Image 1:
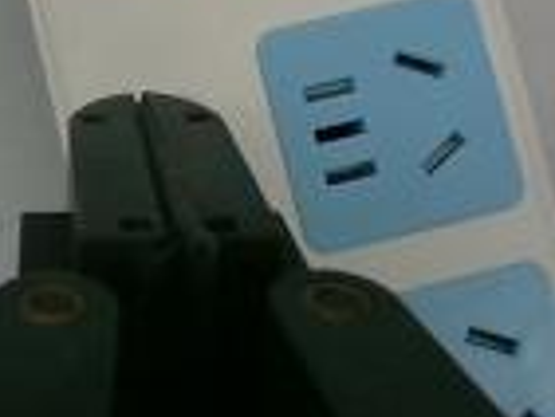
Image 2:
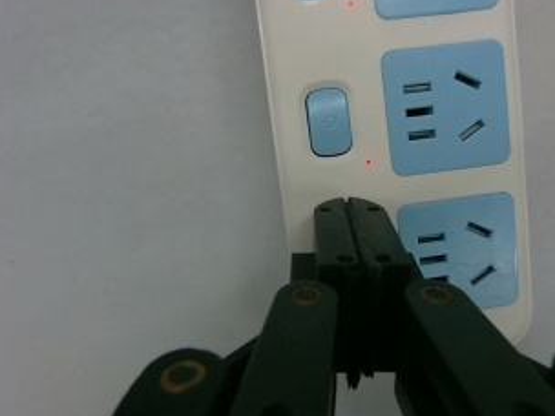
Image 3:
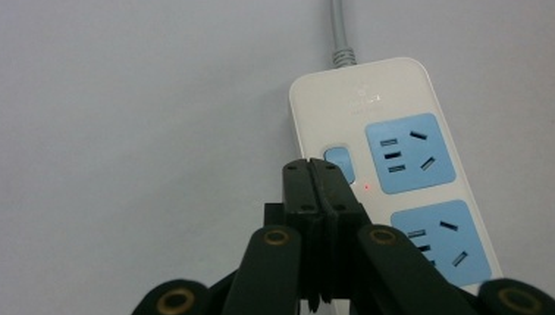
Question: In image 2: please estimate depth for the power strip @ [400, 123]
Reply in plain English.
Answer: The power strip @ [400, 123] is at a depth of 11.3 cm.

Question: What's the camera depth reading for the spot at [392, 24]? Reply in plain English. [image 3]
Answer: From the lens, the spot at [392, 24] is about 20.1 cm away.

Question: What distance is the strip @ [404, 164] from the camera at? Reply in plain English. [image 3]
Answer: The depth of the strip @ [404, 164] is 14.3 cm.

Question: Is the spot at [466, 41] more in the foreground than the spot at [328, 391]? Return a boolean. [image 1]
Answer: False

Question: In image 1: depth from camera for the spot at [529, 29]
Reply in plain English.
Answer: The spot at [529, 29] lies at roughly 17.5 cm from the camera.

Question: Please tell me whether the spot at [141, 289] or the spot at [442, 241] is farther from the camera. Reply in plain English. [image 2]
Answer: Of the two, the spot at [141, 289] and the spot at [442, 241], the farther is the spot at [141, 289].

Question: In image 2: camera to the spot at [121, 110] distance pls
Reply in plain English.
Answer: In camera coordinates, the spot at [121, 110] has a depth of 13.6 cm.

